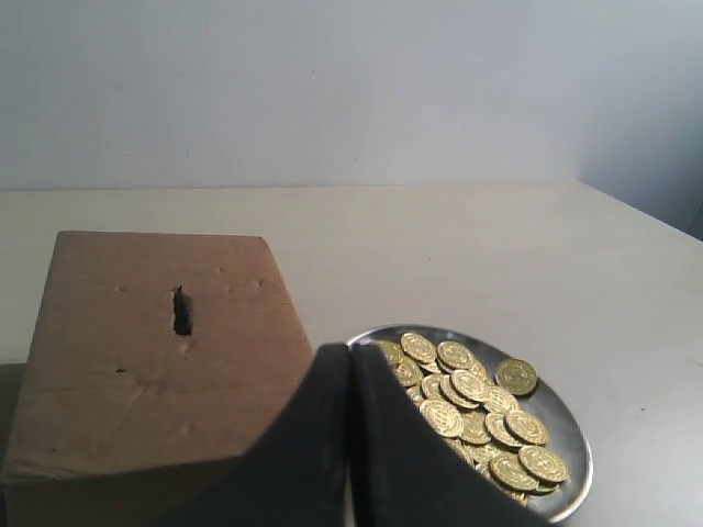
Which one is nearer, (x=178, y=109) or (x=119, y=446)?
(x=119, y=446)

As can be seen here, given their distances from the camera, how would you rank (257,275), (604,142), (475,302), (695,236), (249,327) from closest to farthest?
(249,327) < (257,275) < (475,302) < (604,142) < (695,236)

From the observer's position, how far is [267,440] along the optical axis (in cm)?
7.7

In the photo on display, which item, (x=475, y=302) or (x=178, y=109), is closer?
(x=475, y=302)

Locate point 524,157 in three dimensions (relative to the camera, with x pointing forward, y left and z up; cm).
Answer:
(98.4, -31.8, 14.8)

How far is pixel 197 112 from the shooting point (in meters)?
0.660

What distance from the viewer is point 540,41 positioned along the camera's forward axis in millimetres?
859

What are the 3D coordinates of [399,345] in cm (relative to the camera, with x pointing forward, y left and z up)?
(47.4, -4.4, -9.3)

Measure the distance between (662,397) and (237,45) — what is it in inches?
22.89

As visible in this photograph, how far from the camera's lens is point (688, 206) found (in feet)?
4.490

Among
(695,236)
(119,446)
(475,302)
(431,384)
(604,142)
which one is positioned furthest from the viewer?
(695,236)

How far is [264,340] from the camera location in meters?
0.290

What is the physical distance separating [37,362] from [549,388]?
384 mm

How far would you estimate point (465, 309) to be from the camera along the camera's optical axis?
0.576 m

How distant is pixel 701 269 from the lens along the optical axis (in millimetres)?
812

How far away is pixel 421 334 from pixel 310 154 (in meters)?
0.363

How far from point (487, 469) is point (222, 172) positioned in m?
0.495

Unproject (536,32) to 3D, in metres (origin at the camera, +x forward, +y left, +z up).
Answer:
(0.846, -0.291, 0.321)

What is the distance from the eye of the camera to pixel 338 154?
0.788 metres

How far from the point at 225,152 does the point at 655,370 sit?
54.9cm

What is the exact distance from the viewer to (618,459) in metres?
0.422

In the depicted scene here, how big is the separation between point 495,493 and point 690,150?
55.48 inches
